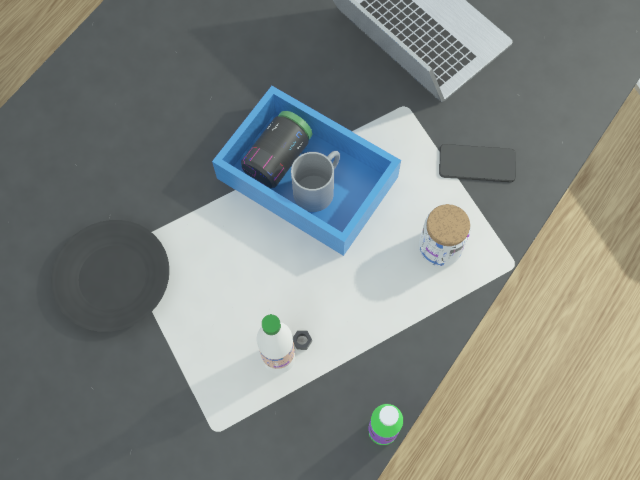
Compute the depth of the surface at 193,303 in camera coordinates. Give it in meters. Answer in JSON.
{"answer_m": 1.55}
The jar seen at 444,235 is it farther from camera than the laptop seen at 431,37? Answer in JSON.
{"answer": false}
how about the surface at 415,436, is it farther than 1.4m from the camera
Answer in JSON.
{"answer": true}
